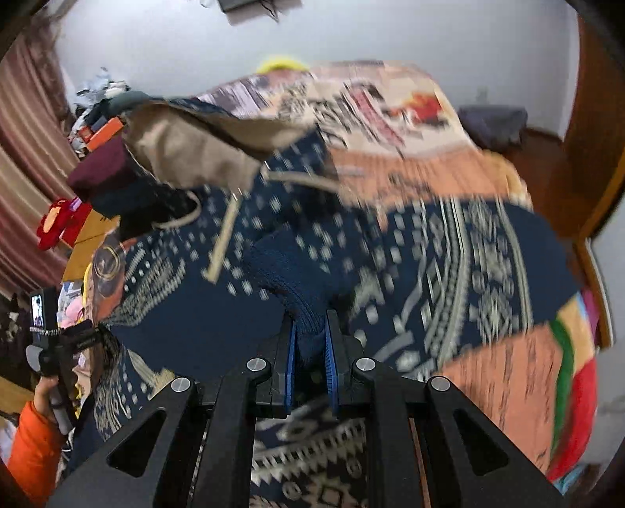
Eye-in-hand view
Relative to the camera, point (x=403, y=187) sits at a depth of 31 centimeters.
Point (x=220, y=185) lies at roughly 30 centimeters from the camera.
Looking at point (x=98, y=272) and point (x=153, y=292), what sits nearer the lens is point (x=153, y=292).
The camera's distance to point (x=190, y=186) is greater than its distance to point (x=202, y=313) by 6 centimeters.
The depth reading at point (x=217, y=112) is 26 centimeters.
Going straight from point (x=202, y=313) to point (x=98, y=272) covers 32 centimeters.
